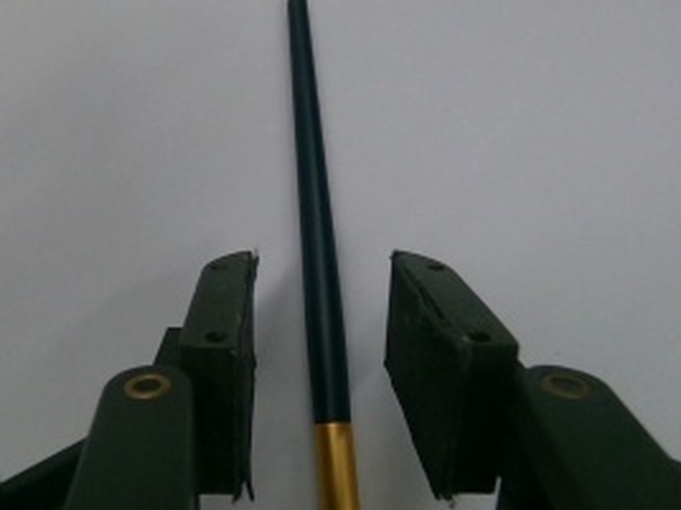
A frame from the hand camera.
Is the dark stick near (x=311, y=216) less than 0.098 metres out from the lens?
Nope.

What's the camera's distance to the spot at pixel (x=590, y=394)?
0.070 metres.

